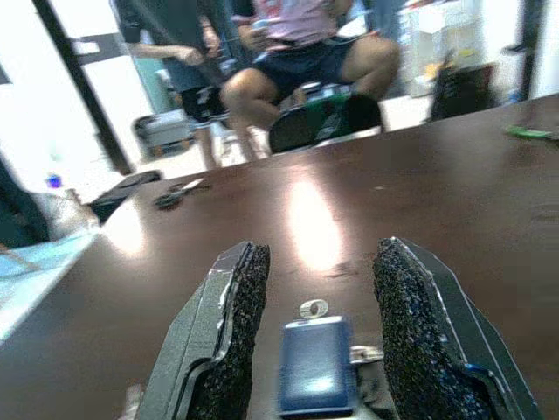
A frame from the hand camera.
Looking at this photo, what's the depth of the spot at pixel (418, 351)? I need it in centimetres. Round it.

7 cm

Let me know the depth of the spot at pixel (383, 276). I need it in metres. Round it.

0.10 m

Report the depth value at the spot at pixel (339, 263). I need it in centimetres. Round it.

37 cm

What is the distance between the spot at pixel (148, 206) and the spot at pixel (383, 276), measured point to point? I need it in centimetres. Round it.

64 cm

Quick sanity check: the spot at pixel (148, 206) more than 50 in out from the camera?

no

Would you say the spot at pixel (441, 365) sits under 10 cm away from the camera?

yes

